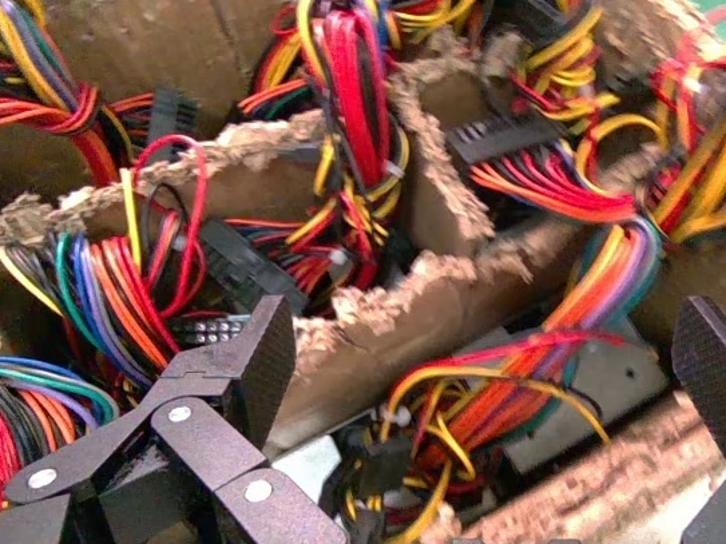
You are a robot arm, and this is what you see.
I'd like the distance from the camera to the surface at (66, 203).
Approximately 21.0 cm.
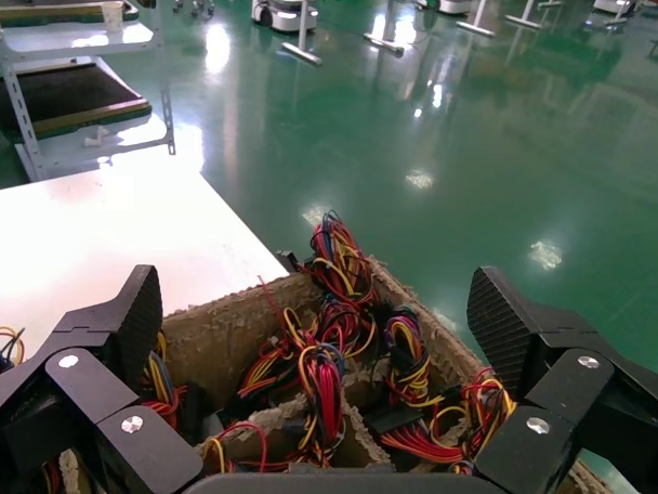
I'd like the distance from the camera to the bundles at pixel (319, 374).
Approximately 31.6 cm.
